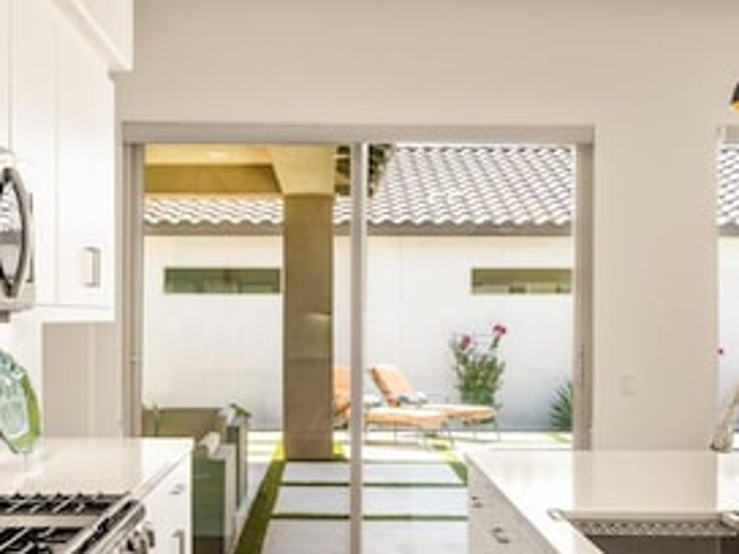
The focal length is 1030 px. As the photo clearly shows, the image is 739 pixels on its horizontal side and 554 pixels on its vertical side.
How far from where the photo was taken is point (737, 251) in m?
5.28

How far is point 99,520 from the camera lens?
86.7 inches

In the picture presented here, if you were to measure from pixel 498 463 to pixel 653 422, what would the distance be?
204 centimetres

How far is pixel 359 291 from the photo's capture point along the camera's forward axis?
17.0 feet

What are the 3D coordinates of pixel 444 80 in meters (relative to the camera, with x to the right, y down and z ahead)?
(0.36, -0.96, 5.14)

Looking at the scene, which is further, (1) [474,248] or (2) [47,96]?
(1) [474,248]

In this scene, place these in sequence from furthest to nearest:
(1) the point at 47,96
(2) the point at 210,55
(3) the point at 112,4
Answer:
1. (2) the point at 210,55
2. (3) the point at 112,4
3. (1) the point at 47,96

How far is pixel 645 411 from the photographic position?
16.8 ft

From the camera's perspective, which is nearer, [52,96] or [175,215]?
[52,96]

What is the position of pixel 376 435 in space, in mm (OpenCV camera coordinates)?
(32, 809, 5212)

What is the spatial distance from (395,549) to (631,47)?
2750mm

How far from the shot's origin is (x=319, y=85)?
510 cm

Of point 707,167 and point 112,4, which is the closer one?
point 112,4

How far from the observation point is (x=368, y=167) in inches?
205

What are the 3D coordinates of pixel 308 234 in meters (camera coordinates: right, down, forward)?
(-0.31, -0.21, 5.23)

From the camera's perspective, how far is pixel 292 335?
5.18 m

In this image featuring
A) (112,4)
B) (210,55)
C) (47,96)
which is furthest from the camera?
(210,55)

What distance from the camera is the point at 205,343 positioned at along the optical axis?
5.16 meters

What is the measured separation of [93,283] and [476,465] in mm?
1440

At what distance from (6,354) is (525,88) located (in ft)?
9.50

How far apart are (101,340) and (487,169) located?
2113mm

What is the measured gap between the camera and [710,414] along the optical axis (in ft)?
16.8

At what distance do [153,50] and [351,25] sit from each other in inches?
38.3
